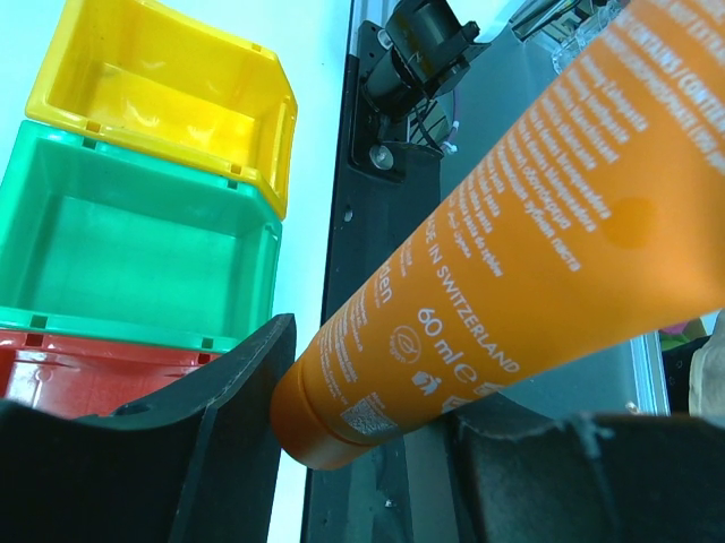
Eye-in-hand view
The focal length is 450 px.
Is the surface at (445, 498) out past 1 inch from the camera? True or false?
True.
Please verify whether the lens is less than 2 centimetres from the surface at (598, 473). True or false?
False.
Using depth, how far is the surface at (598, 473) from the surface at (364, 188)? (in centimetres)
45.6 centimetres.
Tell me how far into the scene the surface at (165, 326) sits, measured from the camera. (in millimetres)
339 millimetres.
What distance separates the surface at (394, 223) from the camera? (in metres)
0.481 metres.
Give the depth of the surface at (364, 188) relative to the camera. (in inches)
18.7 inches.
